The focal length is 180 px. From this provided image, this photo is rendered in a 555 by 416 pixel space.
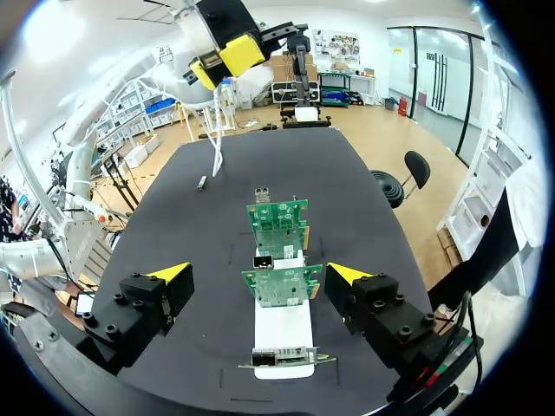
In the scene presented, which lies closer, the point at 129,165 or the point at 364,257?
the point at 364,257

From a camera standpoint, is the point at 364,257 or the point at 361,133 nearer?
the point at 364,257

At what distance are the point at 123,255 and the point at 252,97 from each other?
369.9 cm

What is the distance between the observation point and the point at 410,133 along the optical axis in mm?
2193

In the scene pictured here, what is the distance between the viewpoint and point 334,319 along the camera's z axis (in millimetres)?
212

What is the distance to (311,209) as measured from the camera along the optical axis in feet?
1.227

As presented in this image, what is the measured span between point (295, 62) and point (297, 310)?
2.433m

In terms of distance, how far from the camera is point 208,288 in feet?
0.894

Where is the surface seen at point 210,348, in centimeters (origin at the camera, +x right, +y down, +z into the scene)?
(-8.2, 21.5, 19.5)

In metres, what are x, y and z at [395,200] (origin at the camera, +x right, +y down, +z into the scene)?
(0.752, -0.009, 0.868)

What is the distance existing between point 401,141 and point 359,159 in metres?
2.397

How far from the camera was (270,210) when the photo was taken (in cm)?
19.6

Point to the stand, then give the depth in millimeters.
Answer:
(284, 333), 205 millimeters

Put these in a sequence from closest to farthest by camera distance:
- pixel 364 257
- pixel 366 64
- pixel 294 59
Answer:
pixel 364 257 → pixel 294 59 → pixel 366 64

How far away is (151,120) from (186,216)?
4823mm

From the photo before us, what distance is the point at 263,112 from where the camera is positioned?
3.111 meters

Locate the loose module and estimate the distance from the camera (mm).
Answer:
[201,182], 477 mm

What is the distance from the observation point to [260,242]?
0.772 ft

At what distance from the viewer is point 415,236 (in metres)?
1.030
